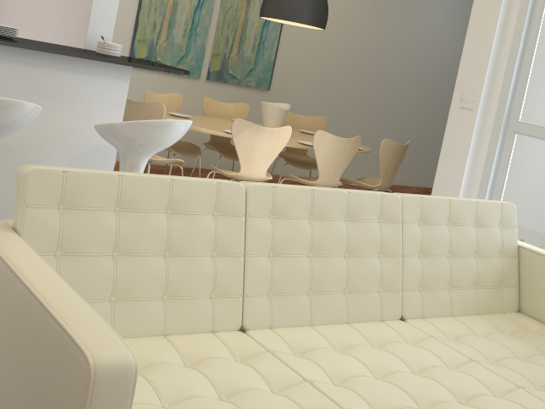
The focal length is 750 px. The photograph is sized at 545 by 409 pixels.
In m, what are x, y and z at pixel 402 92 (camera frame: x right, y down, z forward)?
(1.63, -1.40, 9.34)

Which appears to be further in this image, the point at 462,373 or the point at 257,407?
the point at 462,373

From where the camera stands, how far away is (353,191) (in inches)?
115

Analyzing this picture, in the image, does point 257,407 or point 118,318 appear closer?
point 257,407

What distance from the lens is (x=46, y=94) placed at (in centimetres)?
353

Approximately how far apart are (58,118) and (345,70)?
5564mm

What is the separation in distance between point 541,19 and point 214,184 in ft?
11.8

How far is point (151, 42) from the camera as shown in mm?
7123

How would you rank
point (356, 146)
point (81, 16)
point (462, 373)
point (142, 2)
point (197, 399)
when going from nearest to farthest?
point (197, 399), point (462, 373), point (81, 16), point (356, 146), point (142, 2)

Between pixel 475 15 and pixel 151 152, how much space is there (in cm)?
309

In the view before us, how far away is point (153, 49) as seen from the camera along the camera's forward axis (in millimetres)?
7158

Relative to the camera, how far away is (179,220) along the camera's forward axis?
2.44 m

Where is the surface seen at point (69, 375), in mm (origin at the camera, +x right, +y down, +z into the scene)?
(-403, 337, 1529)

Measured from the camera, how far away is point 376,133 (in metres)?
9.26

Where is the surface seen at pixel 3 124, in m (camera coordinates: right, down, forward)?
(-1.06, -0.32, 2.92)

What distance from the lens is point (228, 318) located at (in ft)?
8.39

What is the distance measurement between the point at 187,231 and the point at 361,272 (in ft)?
2.63

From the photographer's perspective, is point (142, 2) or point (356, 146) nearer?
point (356, 146)

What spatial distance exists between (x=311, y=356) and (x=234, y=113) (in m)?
4.87

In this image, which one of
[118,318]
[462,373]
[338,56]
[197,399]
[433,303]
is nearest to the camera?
[197,399]

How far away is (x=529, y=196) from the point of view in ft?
17.2

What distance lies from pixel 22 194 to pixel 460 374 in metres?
1.56

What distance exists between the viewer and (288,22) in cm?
671
